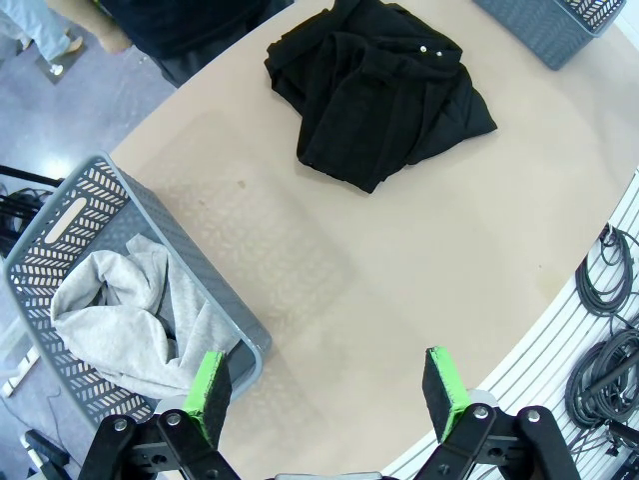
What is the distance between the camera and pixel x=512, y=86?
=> 46.7 centimeters.
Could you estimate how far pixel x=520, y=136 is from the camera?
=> 45.7 centimeters.
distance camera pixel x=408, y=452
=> 53.7 centimeters.
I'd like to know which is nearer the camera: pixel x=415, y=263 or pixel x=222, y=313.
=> Pixel x=222, y=313.
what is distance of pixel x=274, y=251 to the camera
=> 45.1 centimeters.
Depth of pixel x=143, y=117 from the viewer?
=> 142.6 centimeters.
